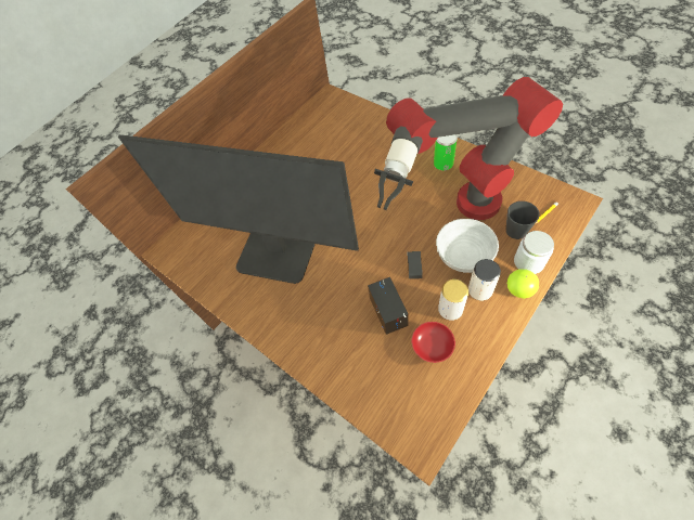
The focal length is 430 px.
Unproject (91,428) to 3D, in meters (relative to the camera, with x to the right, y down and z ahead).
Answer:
(-1.063, 0.702, 1.783)

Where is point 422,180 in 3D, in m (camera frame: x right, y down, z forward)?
(0.250, -0.264, 1.421)

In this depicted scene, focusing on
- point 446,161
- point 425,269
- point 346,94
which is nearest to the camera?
point 425,269

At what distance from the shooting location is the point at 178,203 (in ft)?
3.947

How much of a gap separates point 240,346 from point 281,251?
2.473 feet

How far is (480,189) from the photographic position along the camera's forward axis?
119.5cm

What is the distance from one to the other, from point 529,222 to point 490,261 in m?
0.248

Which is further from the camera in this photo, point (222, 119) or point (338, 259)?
point (222, 119)

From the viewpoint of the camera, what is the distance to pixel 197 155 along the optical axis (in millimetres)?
984

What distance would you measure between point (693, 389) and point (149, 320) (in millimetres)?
2271

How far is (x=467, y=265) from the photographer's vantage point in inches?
48.68

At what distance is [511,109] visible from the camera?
3.505 feet

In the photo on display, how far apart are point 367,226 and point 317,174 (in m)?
0.447

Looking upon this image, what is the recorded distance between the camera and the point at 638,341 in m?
1.711

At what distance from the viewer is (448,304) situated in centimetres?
108.7

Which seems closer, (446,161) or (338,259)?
(338,259)

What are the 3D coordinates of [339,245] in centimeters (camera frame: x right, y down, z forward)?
(-1.9, -4.0, 117.0)

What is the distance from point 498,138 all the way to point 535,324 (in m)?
0.969

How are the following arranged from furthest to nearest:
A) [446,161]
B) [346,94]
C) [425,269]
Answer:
[346,94] → [446,161] → [425,269]

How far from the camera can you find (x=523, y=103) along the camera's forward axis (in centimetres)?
105.3

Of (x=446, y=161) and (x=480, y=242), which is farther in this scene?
(x=446, y=161)

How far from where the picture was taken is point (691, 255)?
73.67 inches

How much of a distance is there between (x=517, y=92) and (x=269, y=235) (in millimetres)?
751
